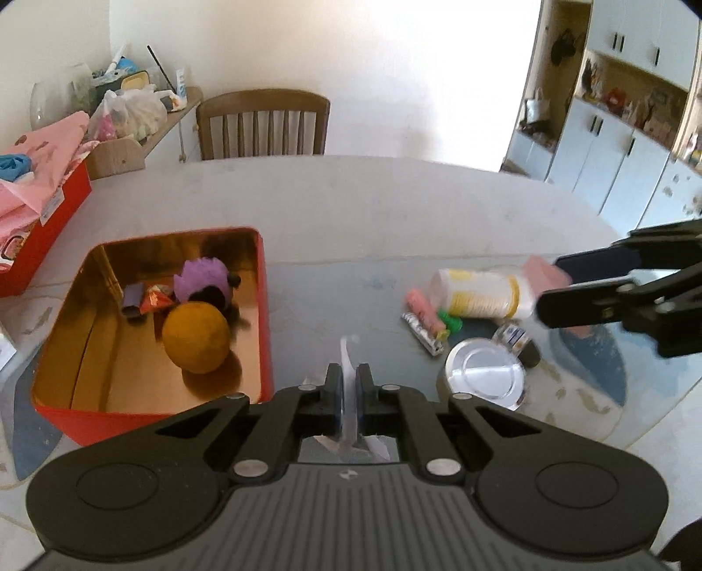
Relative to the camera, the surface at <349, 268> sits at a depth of 35.7 cm.
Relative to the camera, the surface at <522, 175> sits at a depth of 258.2 cm.
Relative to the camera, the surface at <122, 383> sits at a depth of 22.5 cm.
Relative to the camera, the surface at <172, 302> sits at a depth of 26.5 cm.
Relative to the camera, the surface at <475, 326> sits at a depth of 31.0 cm.
